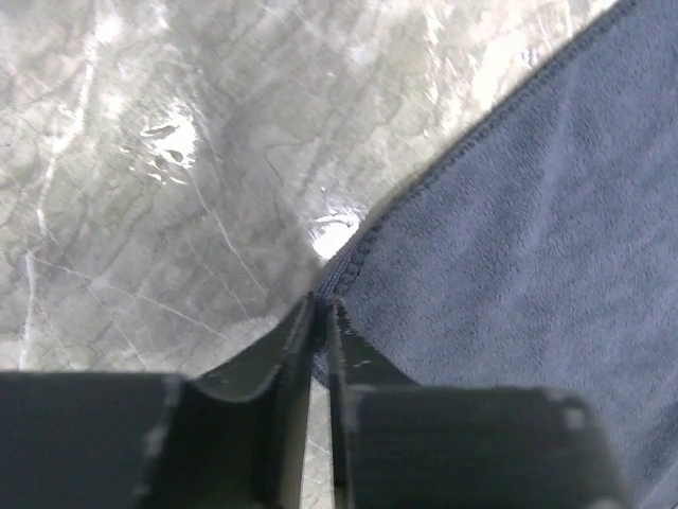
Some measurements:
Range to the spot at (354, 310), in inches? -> 6 in
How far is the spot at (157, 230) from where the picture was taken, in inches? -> 5 in
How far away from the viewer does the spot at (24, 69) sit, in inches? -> 4 in
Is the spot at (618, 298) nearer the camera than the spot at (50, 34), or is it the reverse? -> The spot at (50, 34)
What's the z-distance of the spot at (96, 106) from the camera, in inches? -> 5 in
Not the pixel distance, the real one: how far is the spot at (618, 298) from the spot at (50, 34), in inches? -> 9 in
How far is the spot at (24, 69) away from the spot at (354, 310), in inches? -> 5 in
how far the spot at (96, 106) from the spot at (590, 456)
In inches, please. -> 5 in
